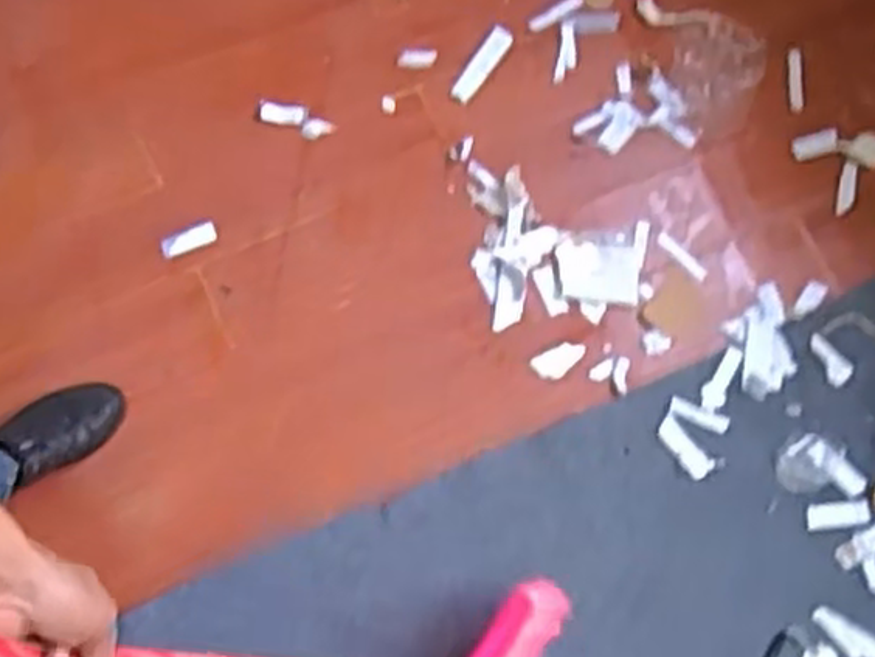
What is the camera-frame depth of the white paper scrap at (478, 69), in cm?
159.7
